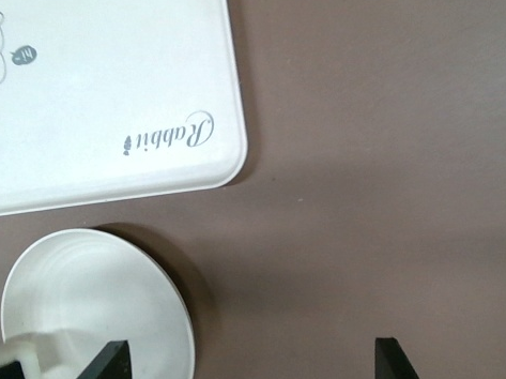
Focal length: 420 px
Operator: how far left or right do the fingers have to go to be in line with the tray at 87,76
Robot: left: 6.0 inches
Operator: What is the forward (approach-axis) distance from the jaw tips to the tray at 87,76?
Robot: 8.2 inches
